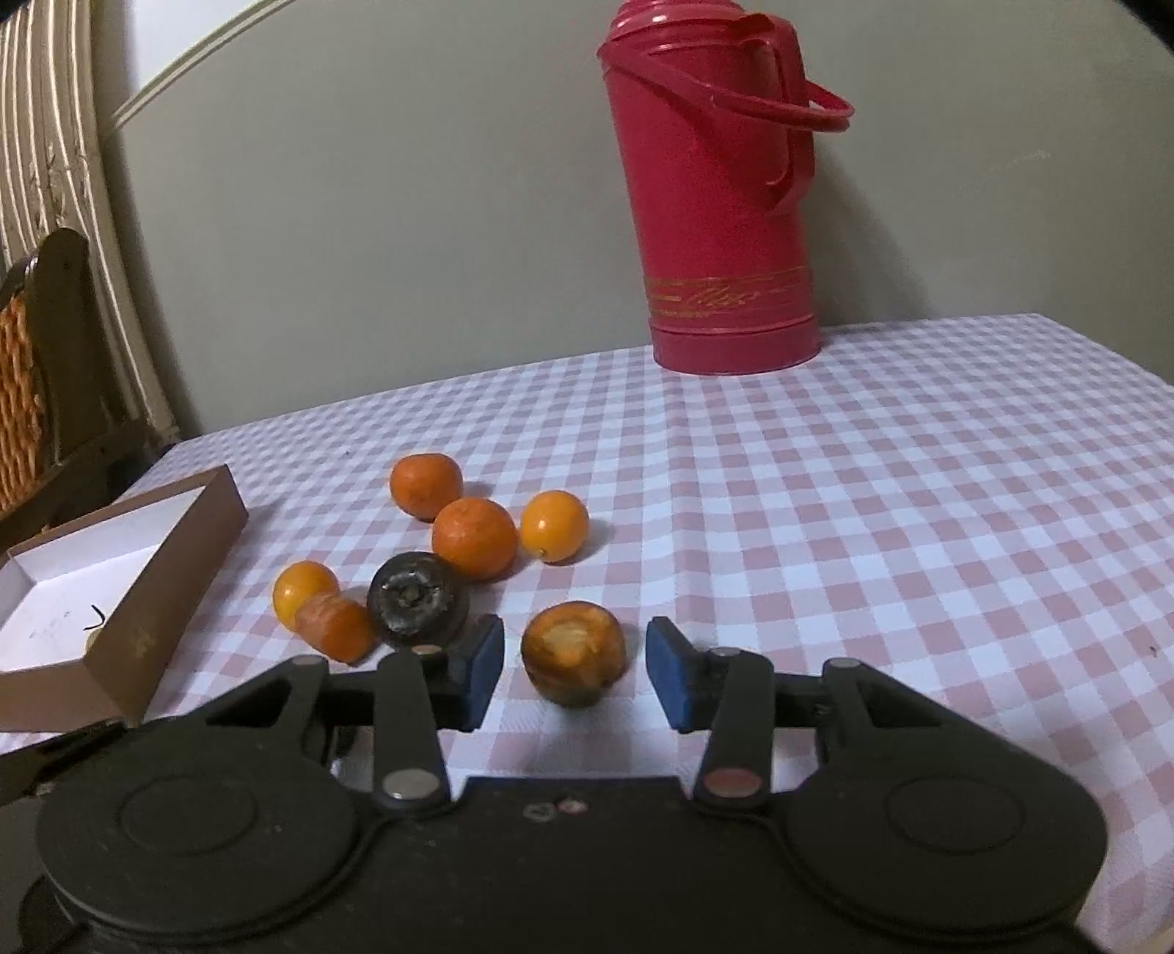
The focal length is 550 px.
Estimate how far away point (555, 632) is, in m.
0.172
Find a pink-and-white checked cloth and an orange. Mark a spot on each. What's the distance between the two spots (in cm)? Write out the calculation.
Pink-and-white checked cloth: at (947, 505), depth: about 21.5 cm
Orange: at (475, 534), depth: about 23.2 cm
Gap across the image: about 21.9 cm
Depth gap = 23.2 - 21.5 = 1.7 cm
Straight-line distance = sqrt(gap across the image^2 + depth gap^2) = sqrt(21.9^2 + 1.7^2) = 22.0 cm
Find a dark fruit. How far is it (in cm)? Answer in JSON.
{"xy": [417, 601], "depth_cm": 20.3}
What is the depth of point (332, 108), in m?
0.456
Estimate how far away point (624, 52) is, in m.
0.298
